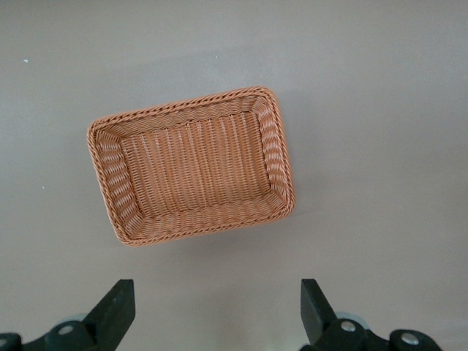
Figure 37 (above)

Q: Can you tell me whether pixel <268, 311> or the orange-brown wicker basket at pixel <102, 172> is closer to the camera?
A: The orange-brown wicker basket at pixel <102, 172>.
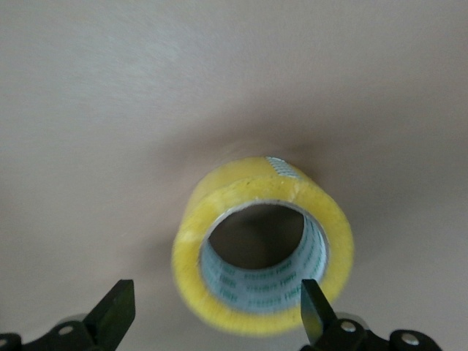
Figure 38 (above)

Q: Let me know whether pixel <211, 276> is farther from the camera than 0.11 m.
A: Yes.
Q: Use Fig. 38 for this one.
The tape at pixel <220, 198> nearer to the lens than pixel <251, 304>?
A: Yes.
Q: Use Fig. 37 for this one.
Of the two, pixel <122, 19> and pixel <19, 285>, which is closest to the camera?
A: Pixel <122, 19>.
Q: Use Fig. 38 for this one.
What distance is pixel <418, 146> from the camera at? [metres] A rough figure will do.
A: Around 0.20 m.
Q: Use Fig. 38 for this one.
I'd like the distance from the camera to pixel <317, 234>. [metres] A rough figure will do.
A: Around 0.18 m.
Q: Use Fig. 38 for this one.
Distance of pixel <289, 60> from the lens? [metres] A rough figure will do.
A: Around 0.18 m.
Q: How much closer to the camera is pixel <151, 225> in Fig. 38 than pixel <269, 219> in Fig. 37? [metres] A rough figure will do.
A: 0.32 m.
